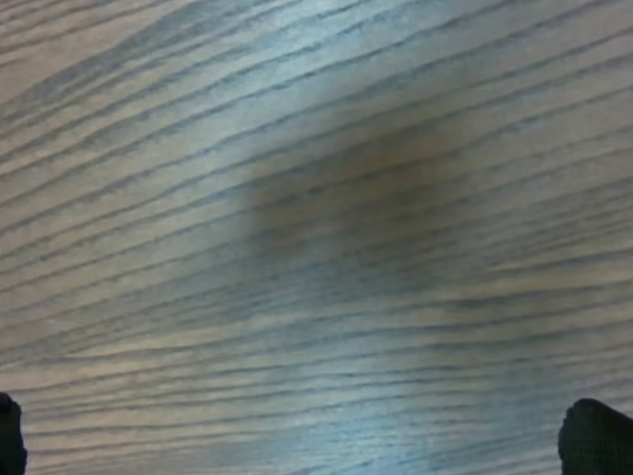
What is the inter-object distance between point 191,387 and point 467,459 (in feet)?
0.387

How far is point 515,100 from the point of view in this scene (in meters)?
0.182

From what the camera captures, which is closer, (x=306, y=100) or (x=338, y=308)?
(x=306, y=100)

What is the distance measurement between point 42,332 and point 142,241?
0.064 metres

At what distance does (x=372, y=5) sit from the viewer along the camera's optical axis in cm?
17.8

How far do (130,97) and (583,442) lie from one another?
175 millimetres

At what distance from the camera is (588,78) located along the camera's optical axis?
0.585 feet

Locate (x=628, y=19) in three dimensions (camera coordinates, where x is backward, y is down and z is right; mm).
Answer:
(-172, -70, 100)

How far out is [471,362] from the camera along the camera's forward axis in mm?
211

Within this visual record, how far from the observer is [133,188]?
0.669 ft

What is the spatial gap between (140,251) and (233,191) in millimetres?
46

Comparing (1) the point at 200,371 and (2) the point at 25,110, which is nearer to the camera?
(2) the point at 25,110

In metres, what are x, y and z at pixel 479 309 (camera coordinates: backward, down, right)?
(-0.205, 0.027, 0.061)

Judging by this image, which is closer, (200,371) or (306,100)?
(306,100)

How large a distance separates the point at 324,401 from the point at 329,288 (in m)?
0.050

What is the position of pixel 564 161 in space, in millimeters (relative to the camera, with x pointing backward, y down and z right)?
(-187, -26, 85)

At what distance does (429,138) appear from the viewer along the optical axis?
7.43 inches

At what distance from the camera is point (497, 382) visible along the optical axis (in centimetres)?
21.3

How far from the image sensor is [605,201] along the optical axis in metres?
0.189

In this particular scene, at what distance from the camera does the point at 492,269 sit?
0.200m

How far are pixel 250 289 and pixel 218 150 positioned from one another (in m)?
0.055
